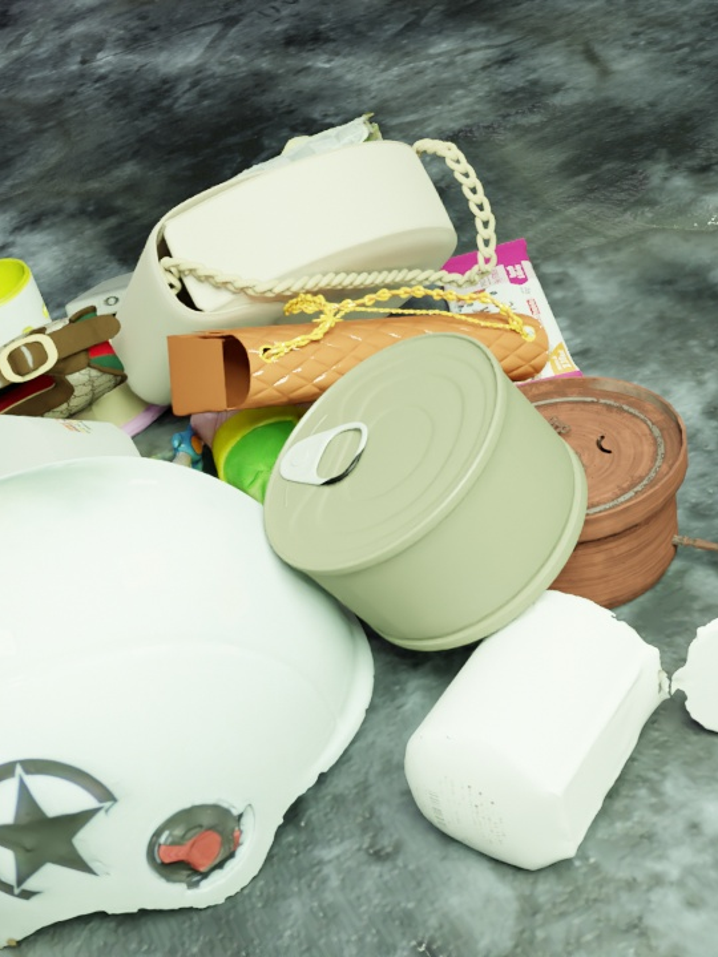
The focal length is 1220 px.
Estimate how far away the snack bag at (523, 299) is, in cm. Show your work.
Edge pixels: (499, 245), (554, 376)
True span ≈ 9.7 cm
Span in pixels = √((554 - 499)² + (376 - 245)²) = 142 px
Distance from the camera = focal length × true span / span in pixels = 1220 × 9.7 / 142 = 83.3 cm
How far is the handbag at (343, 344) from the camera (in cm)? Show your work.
Edge pixels: (170, 373), (546, 335)
True span ≈ 20.2 cm
Span in pixels = √((546 - 170)² + (373 - 335)²) = 378 px
Distance from the camera = focal length × true span / span in pixels = 1220 × 20.2 / 378 = 65.2 cm
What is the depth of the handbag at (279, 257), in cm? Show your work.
Edge pixels: (112, 341), (483, 193)
True span ≈ 25.3 cm
Span in pixels = √((483 - 112)² + (341 - 193)²) = 399 px
Distance from the camera = focal length × true span / span in pixels = 1220 × 25.3 / 399 = 77.4 cm
